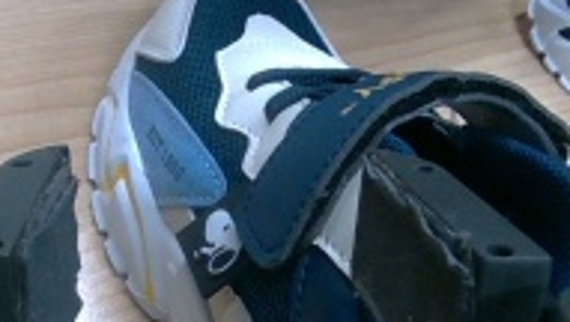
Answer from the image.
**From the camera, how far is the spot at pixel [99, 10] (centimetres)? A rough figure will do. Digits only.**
25

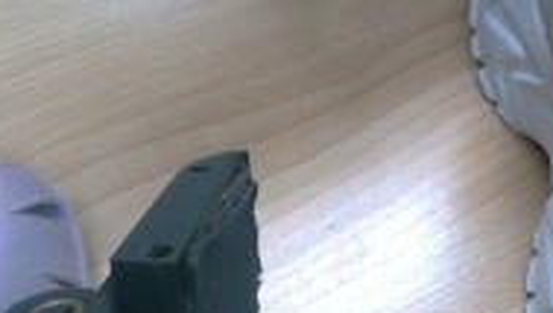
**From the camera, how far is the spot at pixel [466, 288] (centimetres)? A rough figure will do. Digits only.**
19

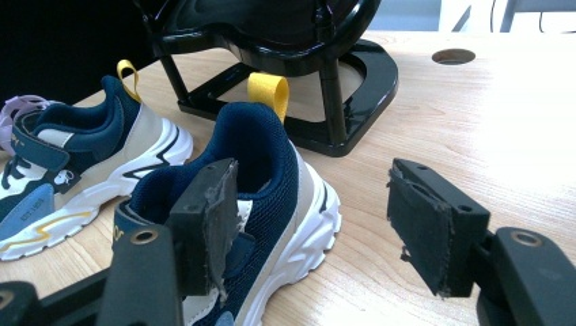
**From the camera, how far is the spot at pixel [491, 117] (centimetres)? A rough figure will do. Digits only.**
27

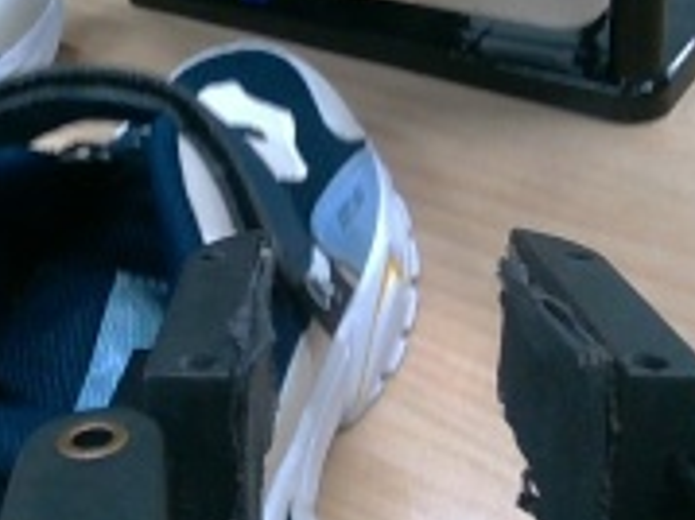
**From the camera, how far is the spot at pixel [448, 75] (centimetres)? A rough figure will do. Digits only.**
31

